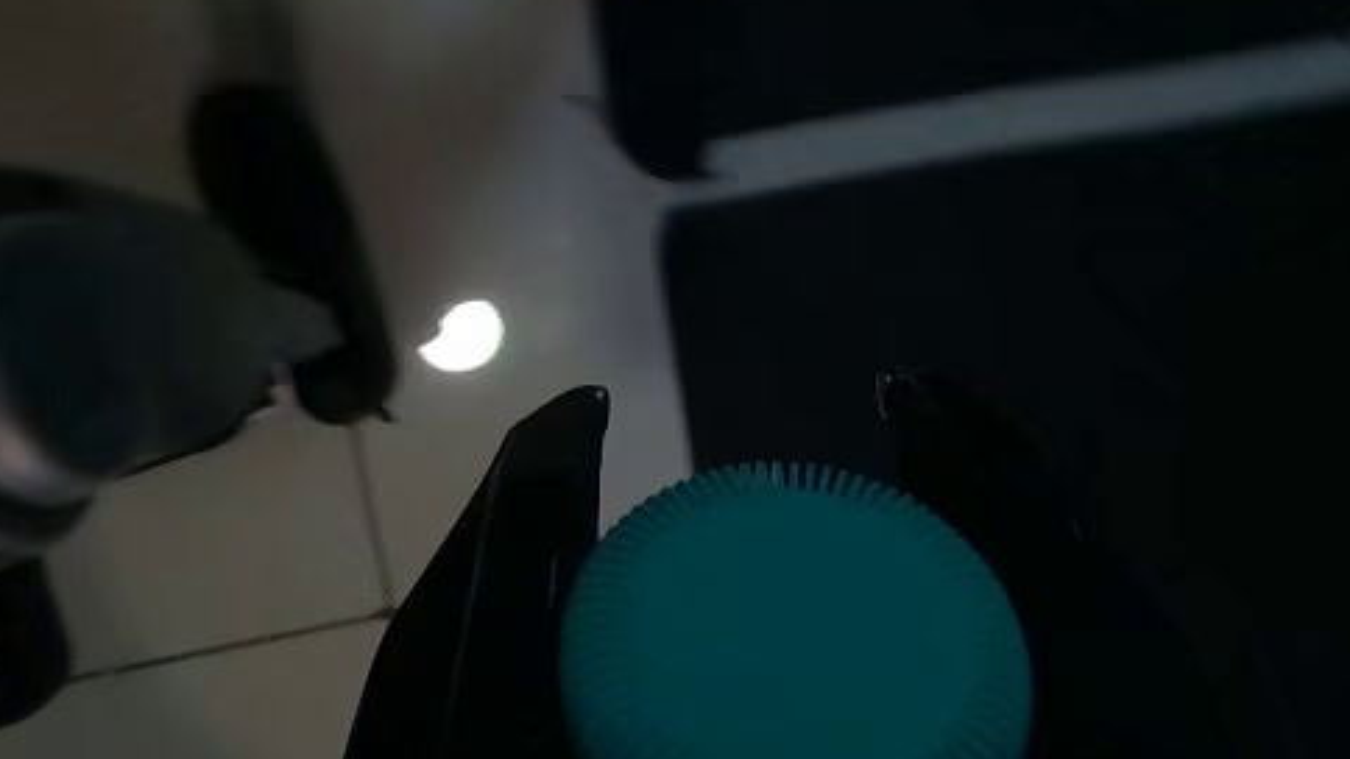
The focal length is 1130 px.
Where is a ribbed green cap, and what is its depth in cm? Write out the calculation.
Position in the image: (796, 659)
Opposite edges: (562, 682), (1027, 682)
Apparent size = 1027 - 562 = 465 px
True size ≈ 2.7 cm
Distance from the camera = focal length * true size / apparent size = 1130 * 2.7 / 465 = 6.6 cm
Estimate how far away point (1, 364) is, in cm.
26.2
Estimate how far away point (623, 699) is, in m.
0.065
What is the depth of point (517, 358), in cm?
62.7
